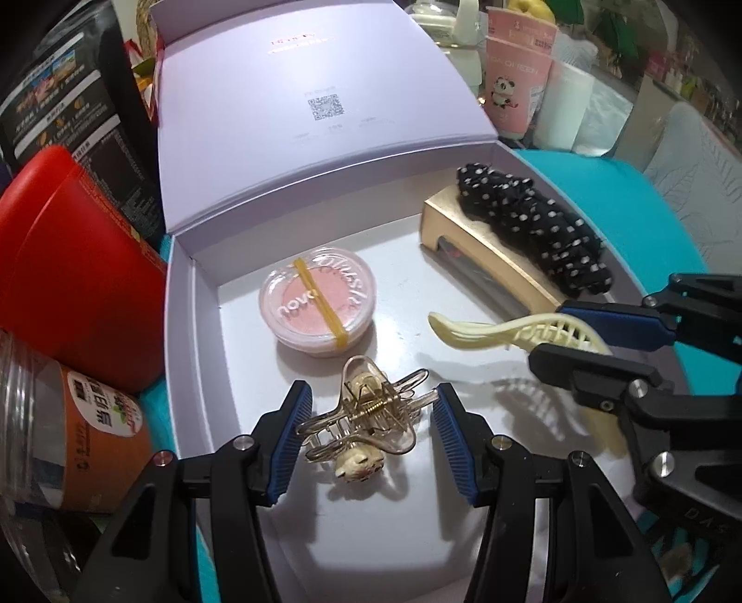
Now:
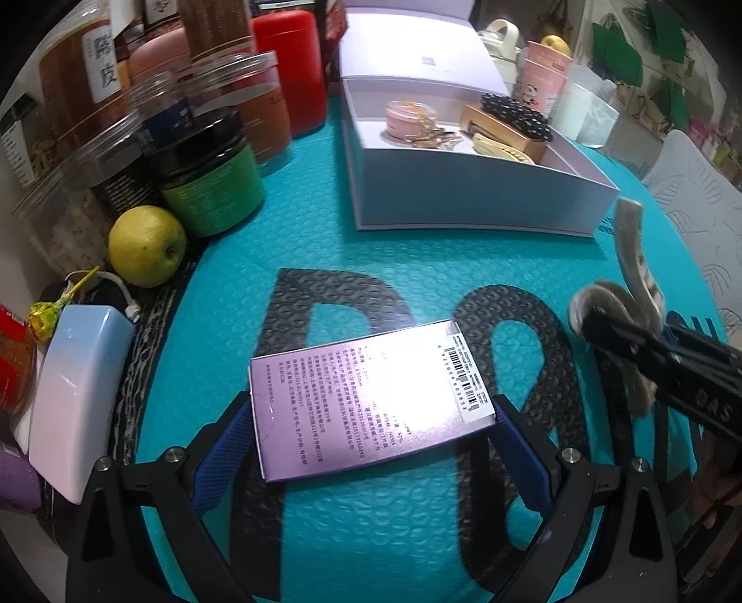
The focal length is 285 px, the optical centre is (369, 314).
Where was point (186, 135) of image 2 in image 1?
out of view
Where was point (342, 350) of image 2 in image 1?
out of view
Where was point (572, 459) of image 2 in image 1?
on the gripper
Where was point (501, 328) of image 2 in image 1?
out of view
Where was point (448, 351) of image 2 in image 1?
out of view
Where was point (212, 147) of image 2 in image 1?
out of view
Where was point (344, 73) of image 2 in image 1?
[171, 223]
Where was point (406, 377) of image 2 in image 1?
out of view
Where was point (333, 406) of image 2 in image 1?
out of view
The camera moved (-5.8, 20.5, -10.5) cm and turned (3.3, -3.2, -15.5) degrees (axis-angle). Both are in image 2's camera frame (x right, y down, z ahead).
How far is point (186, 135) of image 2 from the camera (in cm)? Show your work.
In image 1: out of view, so can't triangulate
Depth ≈ 12.0 cm
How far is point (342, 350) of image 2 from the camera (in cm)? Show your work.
In image 1: out of view, so can't triangulate
Depth ≈ 11.0 cm
